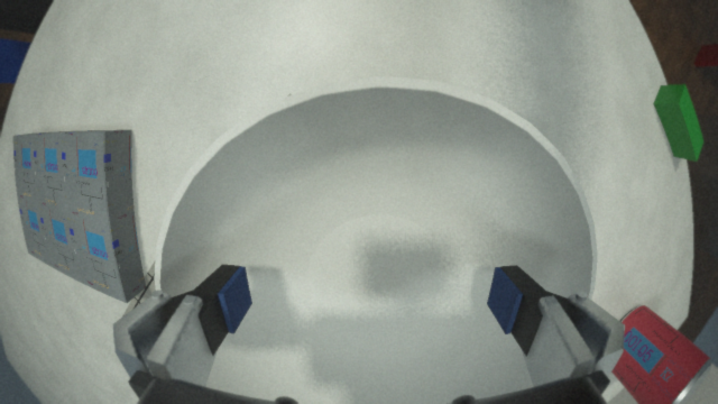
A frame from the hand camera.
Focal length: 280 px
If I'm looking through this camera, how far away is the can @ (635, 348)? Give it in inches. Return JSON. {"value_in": 5.5}
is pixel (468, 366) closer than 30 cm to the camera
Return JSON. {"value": true}
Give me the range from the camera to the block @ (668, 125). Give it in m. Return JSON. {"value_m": 0.123}
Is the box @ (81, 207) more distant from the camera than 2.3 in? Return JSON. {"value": true}
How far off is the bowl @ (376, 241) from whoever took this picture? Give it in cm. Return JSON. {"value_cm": 14.7}
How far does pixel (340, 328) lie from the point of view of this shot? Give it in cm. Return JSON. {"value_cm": 16.1}
